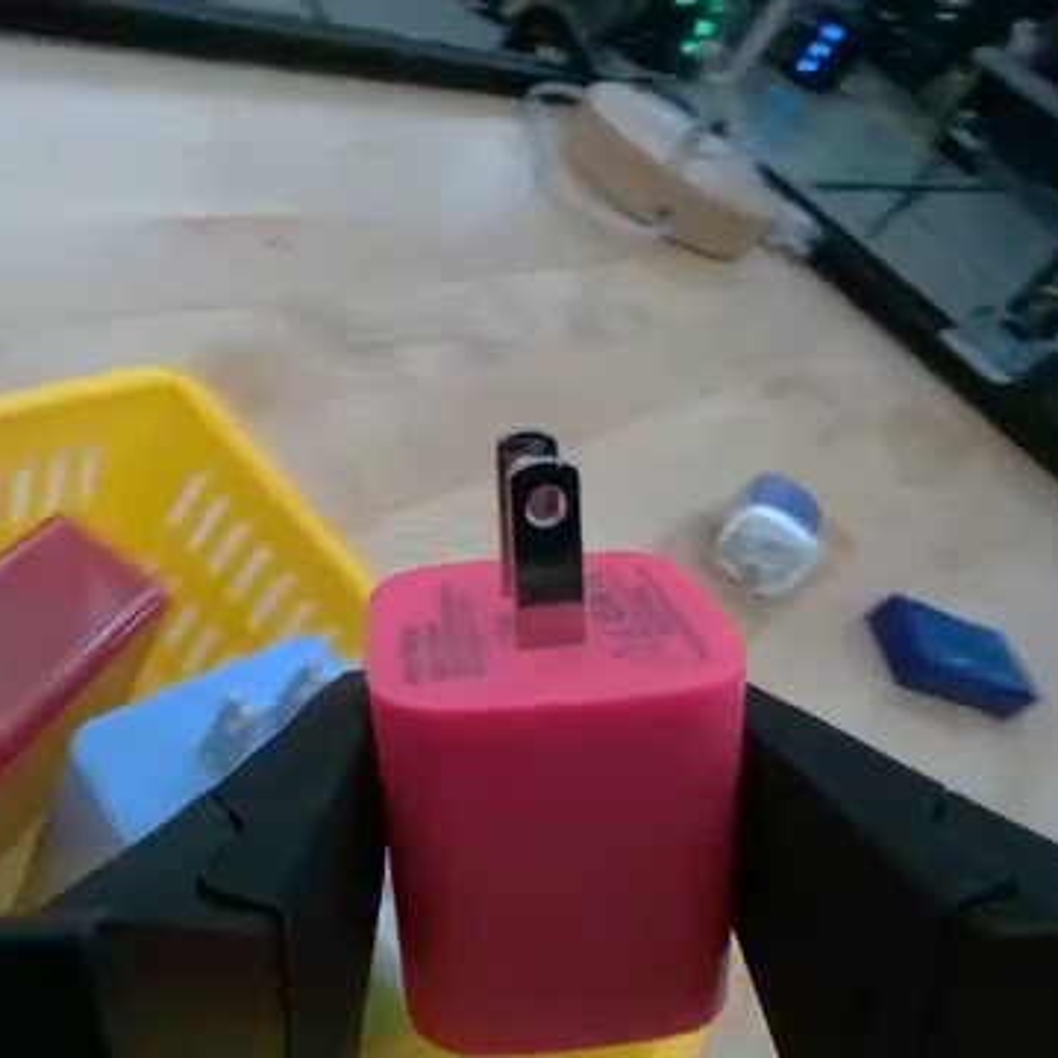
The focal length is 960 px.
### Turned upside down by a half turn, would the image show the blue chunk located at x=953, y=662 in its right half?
no

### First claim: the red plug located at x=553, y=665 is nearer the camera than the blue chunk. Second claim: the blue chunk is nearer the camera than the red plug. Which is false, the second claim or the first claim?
the second claim

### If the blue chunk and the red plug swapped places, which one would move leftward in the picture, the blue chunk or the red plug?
the blue chunk

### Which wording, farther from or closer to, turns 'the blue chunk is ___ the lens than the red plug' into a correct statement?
farther from

